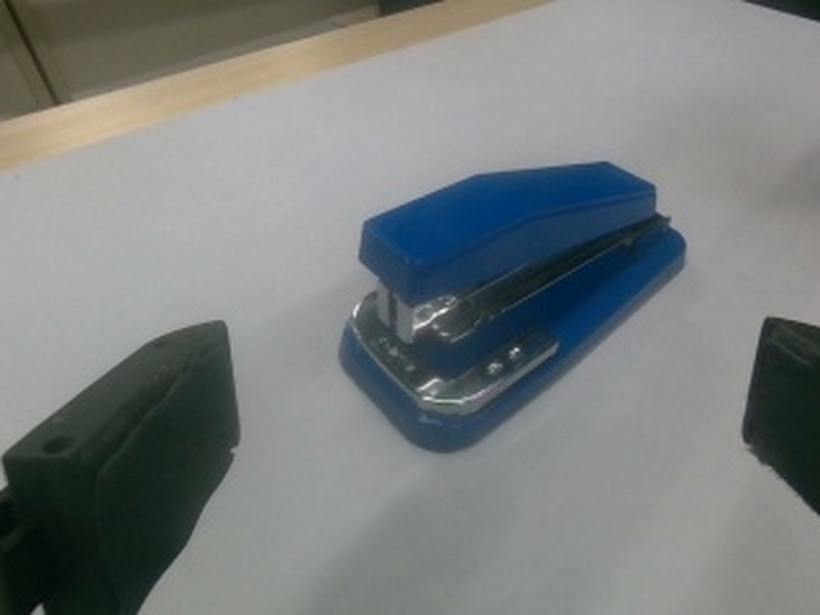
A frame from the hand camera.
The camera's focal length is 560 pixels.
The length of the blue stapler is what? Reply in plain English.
Probably 11.3 cm.
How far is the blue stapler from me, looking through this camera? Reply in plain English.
About 15.5 cm.
